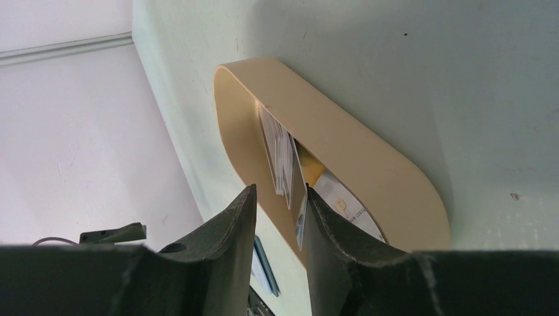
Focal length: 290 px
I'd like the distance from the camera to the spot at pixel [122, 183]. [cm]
roughly 93 cm
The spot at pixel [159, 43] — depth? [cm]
roughly 55 cm
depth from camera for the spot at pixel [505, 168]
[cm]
roughly 11 cm
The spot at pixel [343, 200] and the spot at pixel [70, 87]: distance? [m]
roughly 0.99 m
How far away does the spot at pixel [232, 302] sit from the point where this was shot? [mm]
roughly 73 mm
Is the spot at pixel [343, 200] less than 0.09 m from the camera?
no
